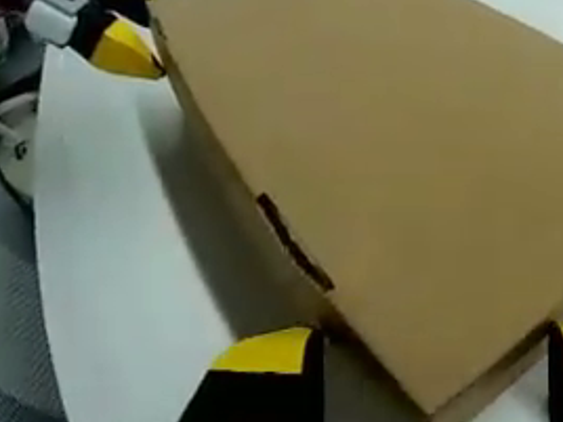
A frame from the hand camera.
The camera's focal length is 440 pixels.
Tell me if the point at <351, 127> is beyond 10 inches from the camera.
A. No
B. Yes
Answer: A
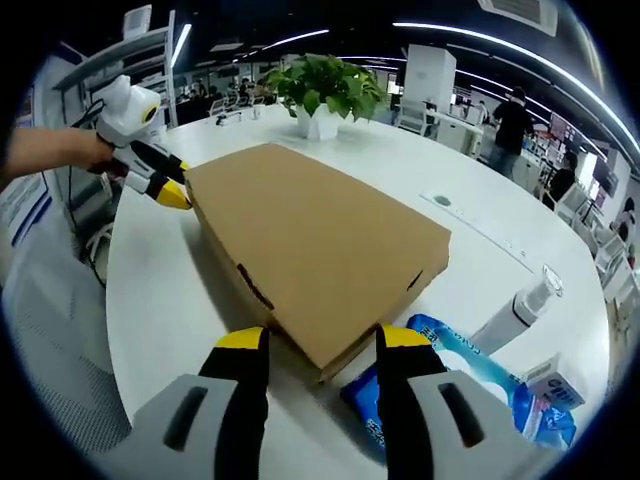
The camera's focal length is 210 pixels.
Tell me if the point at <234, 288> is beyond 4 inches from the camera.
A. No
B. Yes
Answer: B
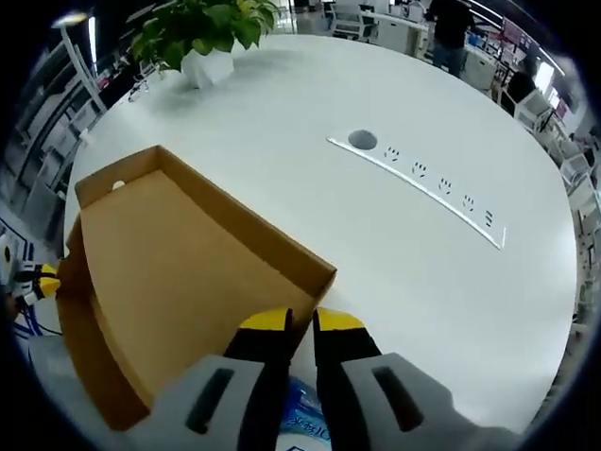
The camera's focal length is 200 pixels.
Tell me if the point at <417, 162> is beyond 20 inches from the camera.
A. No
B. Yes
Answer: A
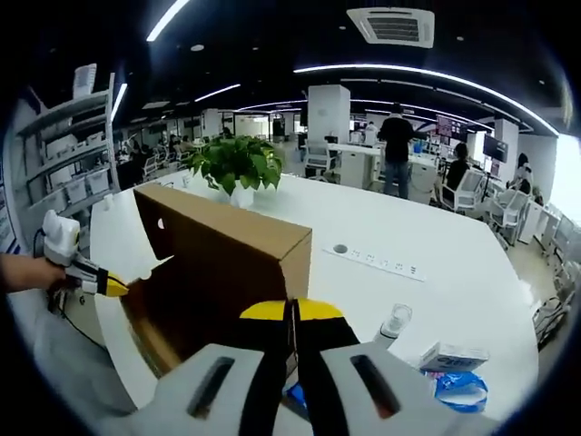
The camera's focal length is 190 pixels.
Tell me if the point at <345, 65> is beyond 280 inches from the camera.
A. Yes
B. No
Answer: B
